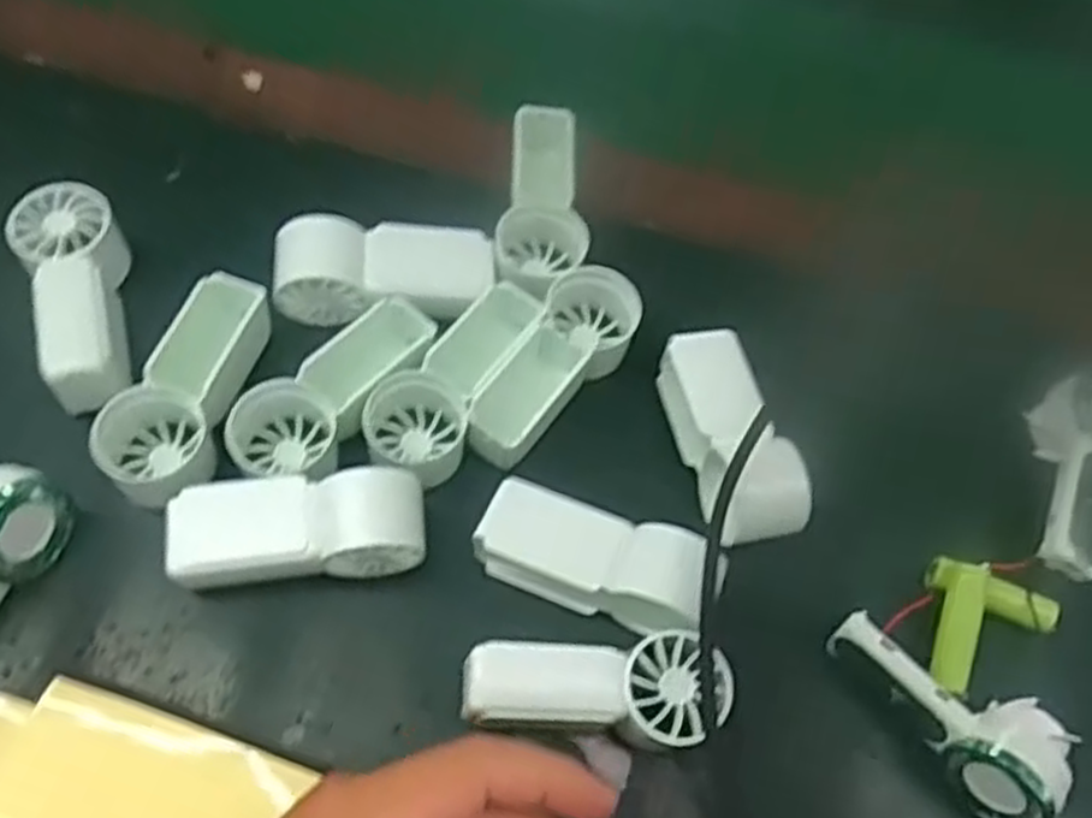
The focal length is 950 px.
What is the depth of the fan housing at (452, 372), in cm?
39.7
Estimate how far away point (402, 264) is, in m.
0.40
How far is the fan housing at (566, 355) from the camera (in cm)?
40.5
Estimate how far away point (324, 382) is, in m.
0.37
